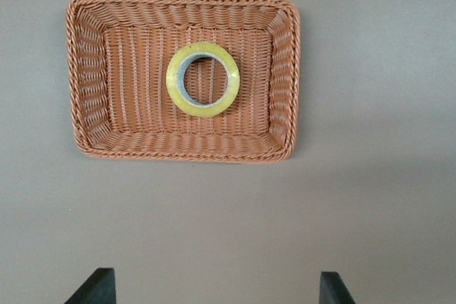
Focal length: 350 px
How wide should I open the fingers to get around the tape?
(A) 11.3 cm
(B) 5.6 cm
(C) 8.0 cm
A
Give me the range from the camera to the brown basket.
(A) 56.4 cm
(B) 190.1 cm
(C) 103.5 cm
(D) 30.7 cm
A
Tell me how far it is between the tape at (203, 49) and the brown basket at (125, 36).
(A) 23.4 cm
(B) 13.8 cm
B
